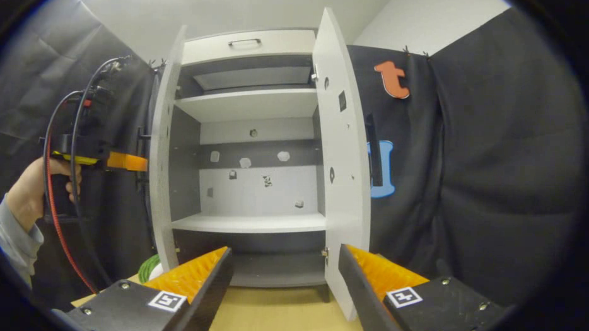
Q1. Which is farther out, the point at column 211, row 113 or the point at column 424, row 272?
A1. the point at column 424, row 272

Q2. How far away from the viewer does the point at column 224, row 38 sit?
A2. 574 mm

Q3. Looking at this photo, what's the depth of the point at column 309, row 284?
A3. 615 mm

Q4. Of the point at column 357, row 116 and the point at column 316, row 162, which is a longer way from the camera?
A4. the point at column 316, row 162

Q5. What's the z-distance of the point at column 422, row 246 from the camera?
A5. 909 mm

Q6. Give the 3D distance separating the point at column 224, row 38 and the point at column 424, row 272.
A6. 1702 mm

